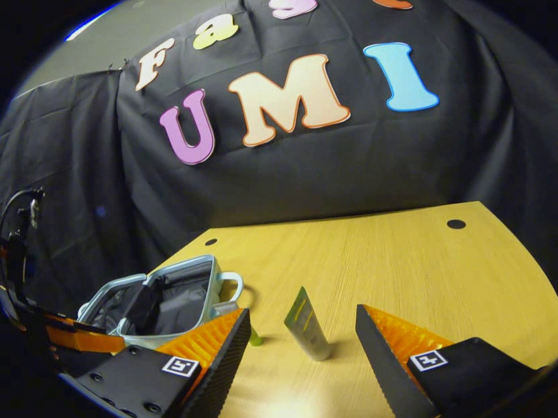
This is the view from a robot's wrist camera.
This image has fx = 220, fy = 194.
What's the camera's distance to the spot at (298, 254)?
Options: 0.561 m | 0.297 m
0.561 m
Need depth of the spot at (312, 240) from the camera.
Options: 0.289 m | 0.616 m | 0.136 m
0.616 m
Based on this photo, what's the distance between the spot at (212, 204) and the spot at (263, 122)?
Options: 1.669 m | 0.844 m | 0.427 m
0.427 m
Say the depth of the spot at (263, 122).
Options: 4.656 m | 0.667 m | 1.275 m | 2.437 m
0.667 m
